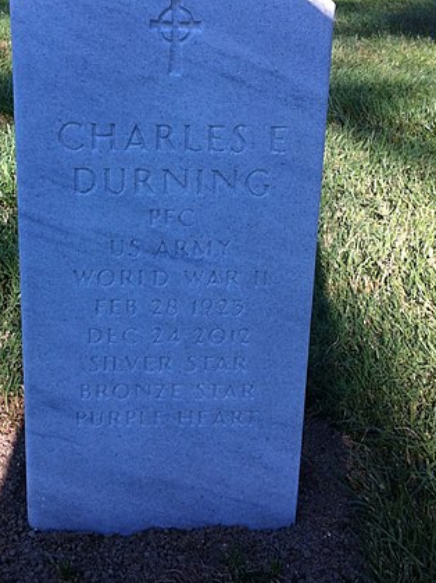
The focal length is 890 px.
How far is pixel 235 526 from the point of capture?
233 cm

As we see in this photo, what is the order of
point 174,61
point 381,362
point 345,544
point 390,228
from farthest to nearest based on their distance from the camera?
point 390,228, point 381,362, point 345,544, point 174,61

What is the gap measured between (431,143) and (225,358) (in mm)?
2968

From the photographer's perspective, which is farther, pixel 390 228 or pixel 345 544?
pixel 390 228

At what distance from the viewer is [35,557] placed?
7.14ft

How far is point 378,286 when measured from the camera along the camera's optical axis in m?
3.31

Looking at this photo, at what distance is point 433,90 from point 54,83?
4.34m

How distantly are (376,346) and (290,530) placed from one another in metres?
0.83

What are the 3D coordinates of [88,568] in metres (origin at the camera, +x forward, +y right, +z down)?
(2.15, -0.31, 0.67)

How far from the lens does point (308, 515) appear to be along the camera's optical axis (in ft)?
7.76

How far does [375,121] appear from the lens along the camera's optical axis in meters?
5.05

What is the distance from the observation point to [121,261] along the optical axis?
203 cm

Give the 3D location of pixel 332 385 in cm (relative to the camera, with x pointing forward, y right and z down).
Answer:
(278, 35, 29)

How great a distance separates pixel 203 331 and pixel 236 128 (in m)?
0.50

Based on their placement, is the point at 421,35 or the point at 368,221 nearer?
the point at 368,221

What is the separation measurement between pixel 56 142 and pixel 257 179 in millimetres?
452

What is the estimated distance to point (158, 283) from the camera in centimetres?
207

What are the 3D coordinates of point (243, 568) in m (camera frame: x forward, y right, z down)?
(2.13, 0.06, 0.65)

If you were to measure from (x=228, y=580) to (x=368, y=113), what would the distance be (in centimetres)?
361

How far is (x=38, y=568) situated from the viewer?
2.14 meters

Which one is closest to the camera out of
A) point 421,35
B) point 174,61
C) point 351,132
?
point 174,61

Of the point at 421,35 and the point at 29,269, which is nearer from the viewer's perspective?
the point at 29,269

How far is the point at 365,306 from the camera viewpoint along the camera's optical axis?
10.4ft
